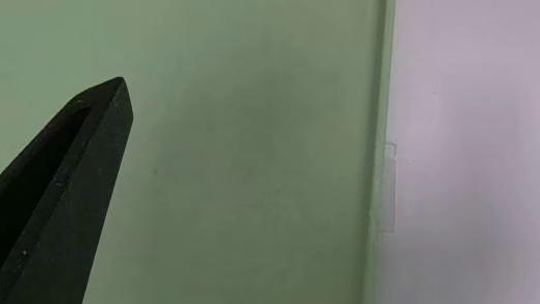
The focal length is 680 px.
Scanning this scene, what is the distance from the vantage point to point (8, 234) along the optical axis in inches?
3.55

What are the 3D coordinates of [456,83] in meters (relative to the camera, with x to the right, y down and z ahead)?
(0.065, -0.024, 0.229)

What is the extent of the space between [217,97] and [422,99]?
2.88 inches

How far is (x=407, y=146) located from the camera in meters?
0.227

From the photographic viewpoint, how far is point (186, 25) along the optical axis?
258mm

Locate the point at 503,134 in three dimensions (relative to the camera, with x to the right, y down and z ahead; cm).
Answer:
(7.8, -0.6, 22.0)

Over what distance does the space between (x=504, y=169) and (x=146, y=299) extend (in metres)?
0.126

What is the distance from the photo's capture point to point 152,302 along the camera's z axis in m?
0.229

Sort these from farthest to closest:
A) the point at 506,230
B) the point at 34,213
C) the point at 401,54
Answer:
1. the point at 401,54
2. the point at 506,230
3. the point at 34,213

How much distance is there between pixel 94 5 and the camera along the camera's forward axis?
270 mm

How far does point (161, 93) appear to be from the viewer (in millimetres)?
252

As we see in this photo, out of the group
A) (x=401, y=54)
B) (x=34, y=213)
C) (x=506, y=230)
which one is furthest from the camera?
(x=401, y=54)

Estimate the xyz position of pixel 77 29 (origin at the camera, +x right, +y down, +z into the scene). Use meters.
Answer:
(-0.074, -0.048, 0.268)

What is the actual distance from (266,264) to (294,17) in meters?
0.091

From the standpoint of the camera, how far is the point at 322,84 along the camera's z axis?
0.782 feet

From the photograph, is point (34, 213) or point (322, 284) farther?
point (322, 284)

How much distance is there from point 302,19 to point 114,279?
0.369 ft

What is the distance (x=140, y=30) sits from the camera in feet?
0.857

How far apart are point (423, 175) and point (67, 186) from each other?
0.151m

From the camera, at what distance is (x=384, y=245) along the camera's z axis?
21.9 centimetres

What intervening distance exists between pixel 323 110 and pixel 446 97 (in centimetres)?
4.3
